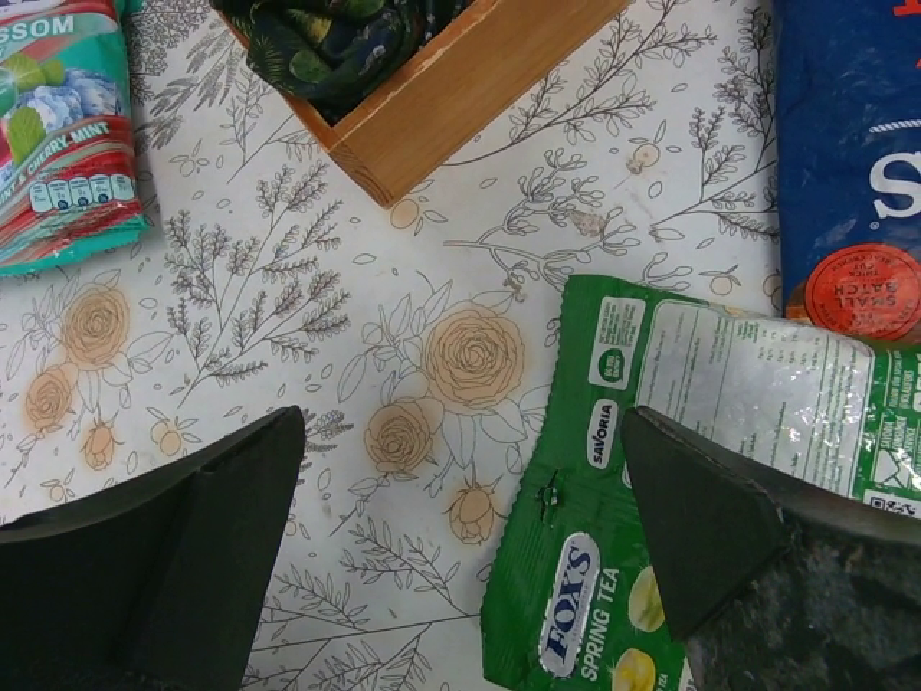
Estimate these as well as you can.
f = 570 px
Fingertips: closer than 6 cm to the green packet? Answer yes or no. no
